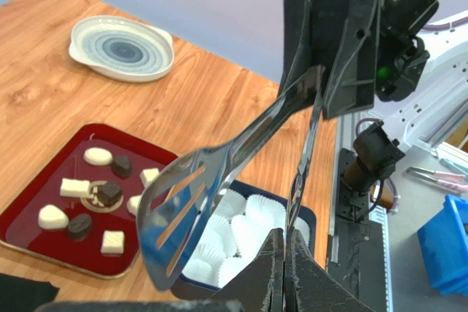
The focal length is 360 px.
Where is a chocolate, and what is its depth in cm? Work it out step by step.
Pixel: (79, 228)
Opposite edges: (71, 239), (87, 214)
Apparent size = sqrt((87 - 71)**2 + (239 - 214)**2) = 30 px
True size ~ 3.7 cm
Depth = focal length * true size / apparent size = 360 * 3.7 / 30 = 44.4 cm
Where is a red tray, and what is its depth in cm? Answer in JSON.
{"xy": [17, 232], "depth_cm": 43.8}
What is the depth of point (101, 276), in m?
0.437
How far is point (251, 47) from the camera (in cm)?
86.7
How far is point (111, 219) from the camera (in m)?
0.498
